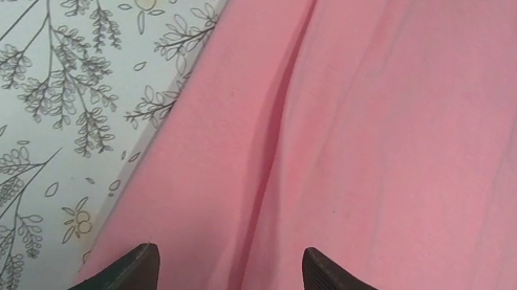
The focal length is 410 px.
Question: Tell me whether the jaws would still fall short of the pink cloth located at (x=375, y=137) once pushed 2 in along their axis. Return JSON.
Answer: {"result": true}

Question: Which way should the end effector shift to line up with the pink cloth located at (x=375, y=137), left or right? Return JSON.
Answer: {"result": "right"}

